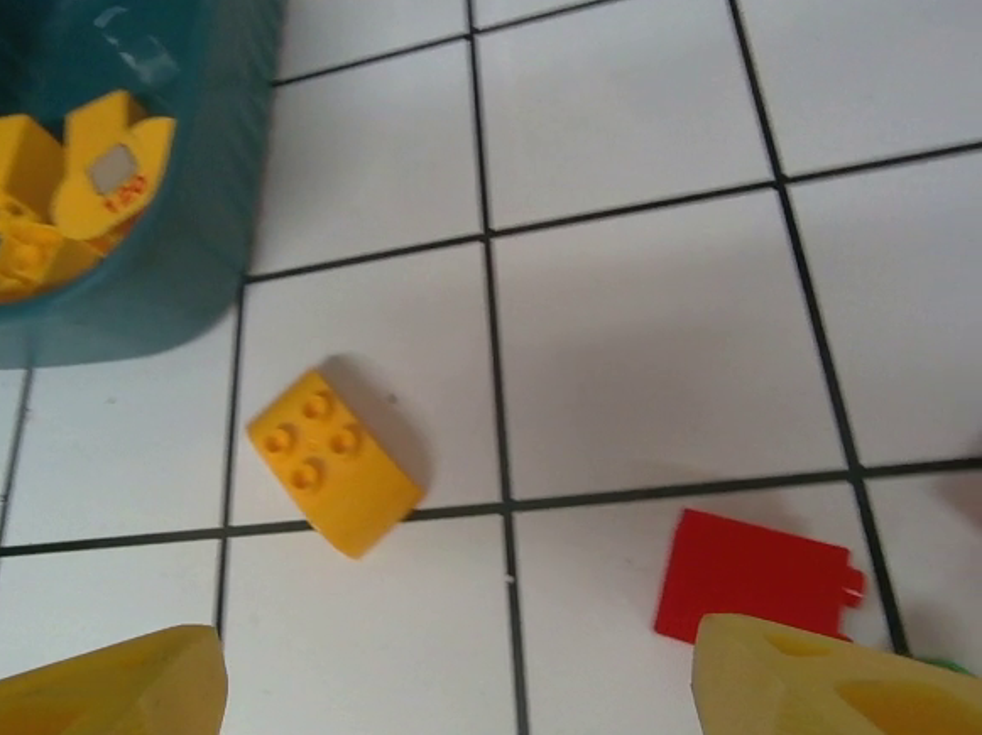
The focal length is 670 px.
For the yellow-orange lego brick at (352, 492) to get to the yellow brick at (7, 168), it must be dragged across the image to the left.
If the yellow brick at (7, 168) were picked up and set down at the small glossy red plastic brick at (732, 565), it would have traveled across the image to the right.
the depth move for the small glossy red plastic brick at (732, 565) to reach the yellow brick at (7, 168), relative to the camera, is farther
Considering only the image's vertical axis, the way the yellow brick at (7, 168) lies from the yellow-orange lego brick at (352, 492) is up.
